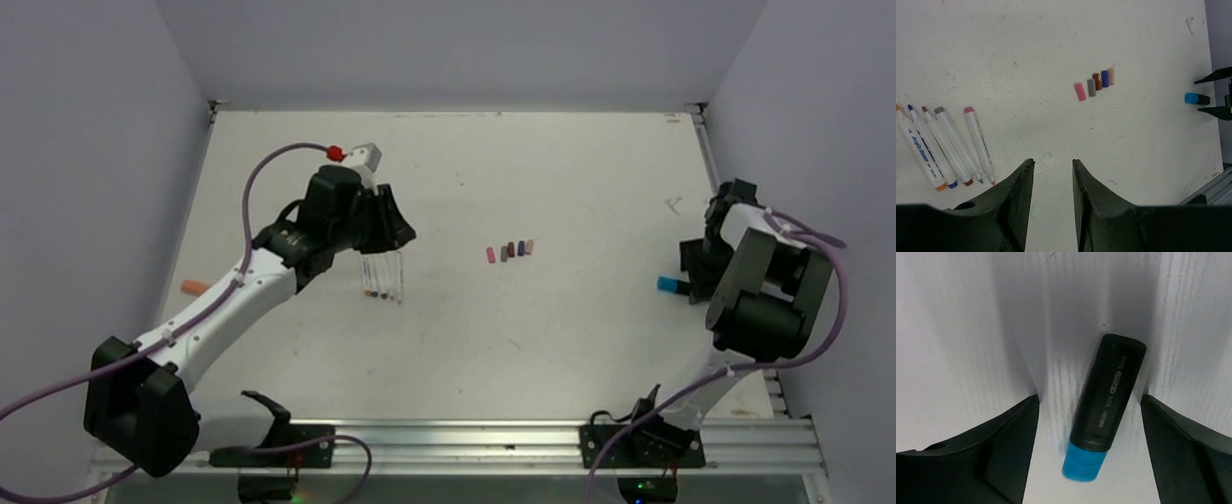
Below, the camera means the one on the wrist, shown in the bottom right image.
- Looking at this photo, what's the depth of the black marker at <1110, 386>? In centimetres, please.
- 13.1 centimetres.
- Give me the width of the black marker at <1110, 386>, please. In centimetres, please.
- 2.7 centimetres.
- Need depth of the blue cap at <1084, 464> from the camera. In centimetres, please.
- 15.6 centimetres.
